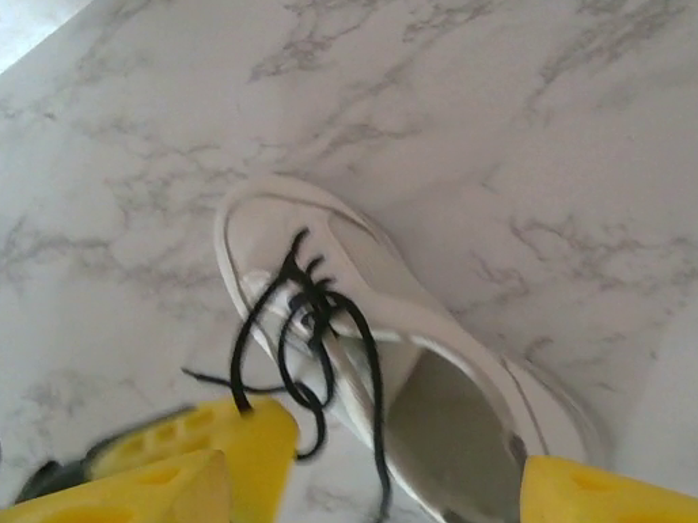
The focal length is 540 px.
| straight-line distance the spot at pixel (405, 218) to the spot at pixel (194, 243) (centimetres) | 15.7 |
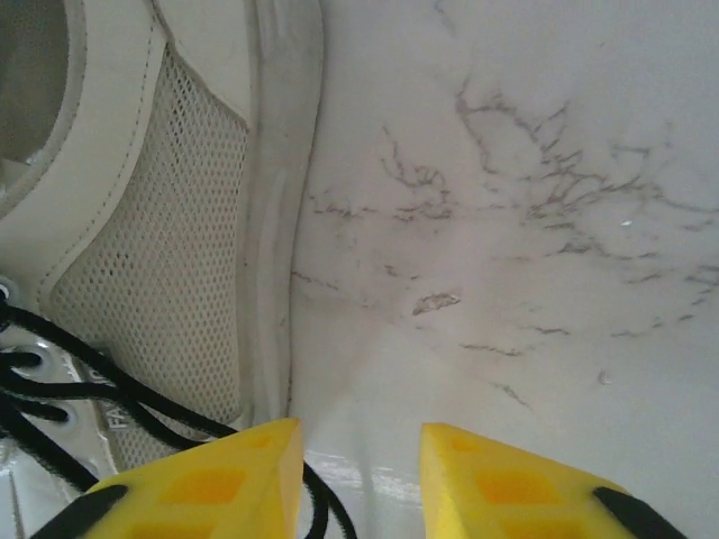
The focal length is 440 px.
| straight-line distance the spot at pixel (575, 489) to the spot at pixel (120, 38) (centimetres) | 11.9 |
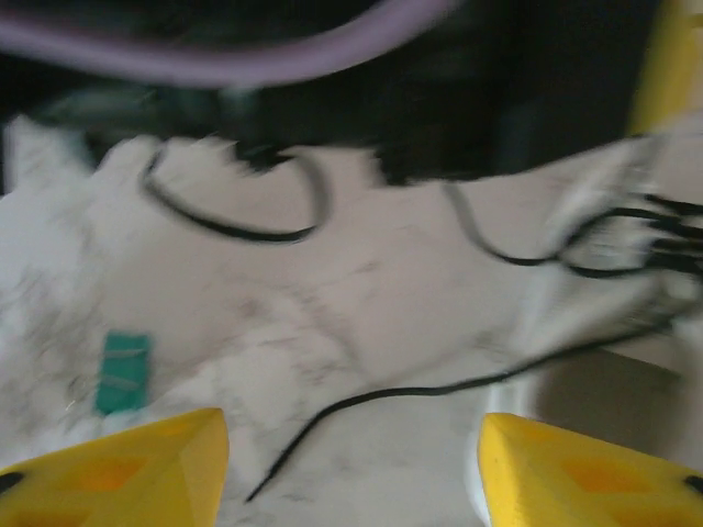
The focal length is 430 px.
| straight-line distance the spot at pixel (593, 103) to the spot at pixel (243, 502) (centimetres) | 23.7 |
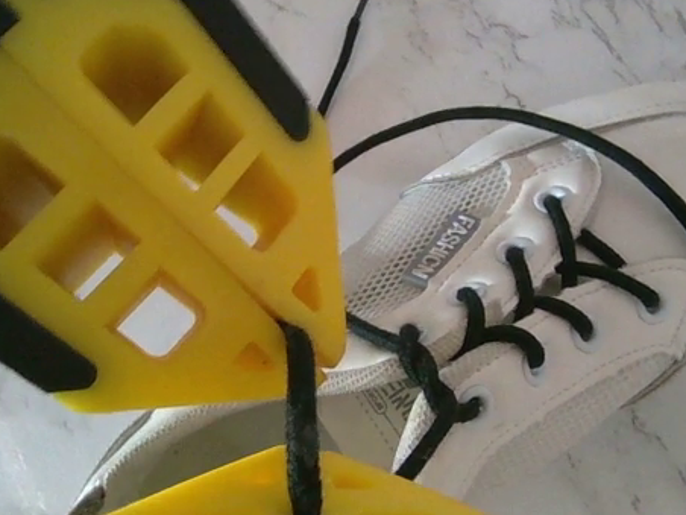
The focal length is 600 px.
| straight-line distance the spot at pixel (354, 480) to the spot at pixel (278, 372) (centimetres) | 1.8 |
